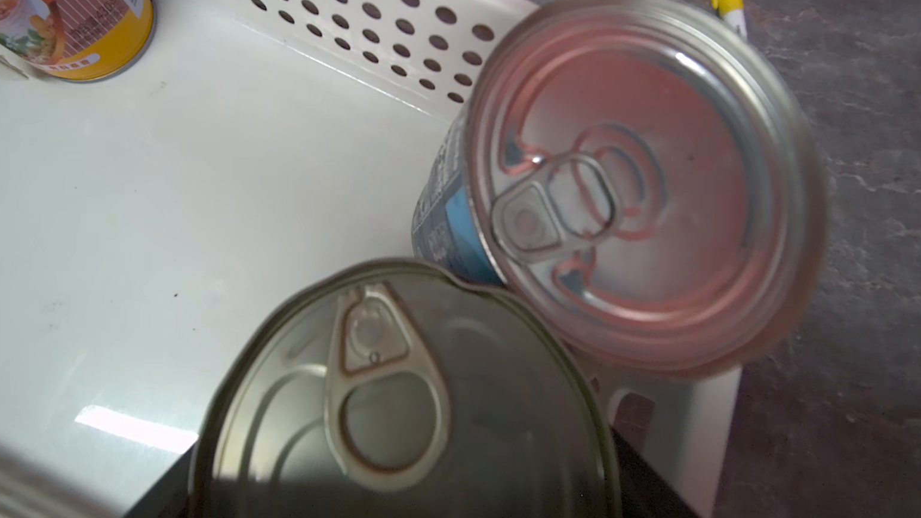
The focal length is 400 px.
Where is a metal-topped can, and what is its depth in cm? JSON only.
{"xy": [624, 190], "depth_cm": 9.5}
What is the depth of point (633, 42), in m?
0.100
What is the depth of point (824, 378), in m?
0.200
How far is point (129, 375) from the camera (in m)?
0.177
